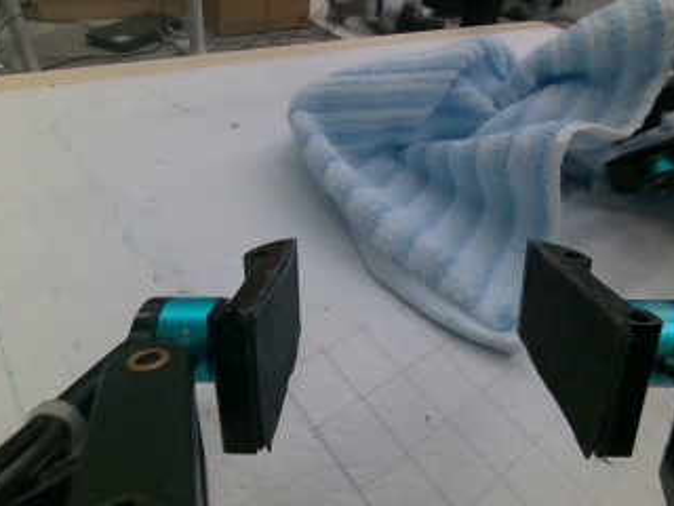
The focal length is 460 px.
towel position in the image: [468, 178]
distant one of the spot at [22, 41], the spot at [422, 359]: spot at [22, 41]
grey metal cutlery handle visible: N
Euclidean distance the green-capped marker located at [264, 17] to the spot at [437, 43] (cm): no green-capped marker in view
